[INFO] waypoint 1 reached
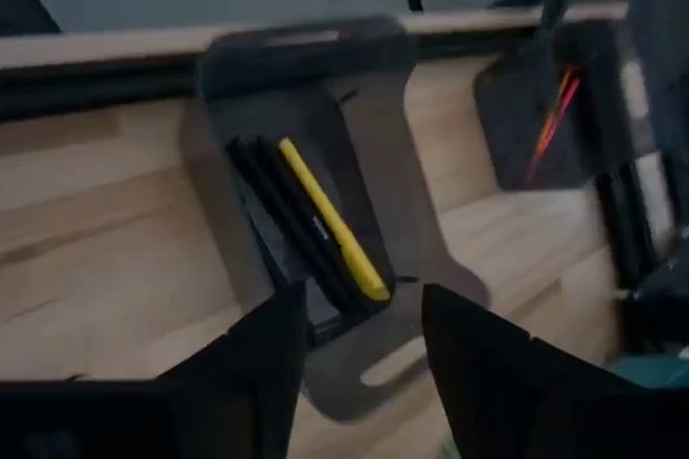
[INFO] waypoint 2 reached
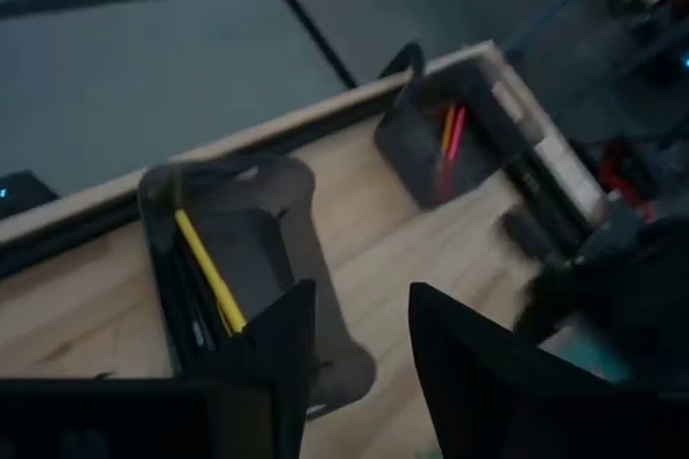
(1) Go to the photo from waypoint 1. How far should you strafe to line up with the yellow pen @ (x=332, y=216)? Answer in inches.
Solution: left by 0.4
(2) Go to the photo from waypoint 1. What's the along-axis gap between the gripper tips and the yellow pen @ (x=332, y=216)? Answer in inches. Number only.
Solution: 7.2
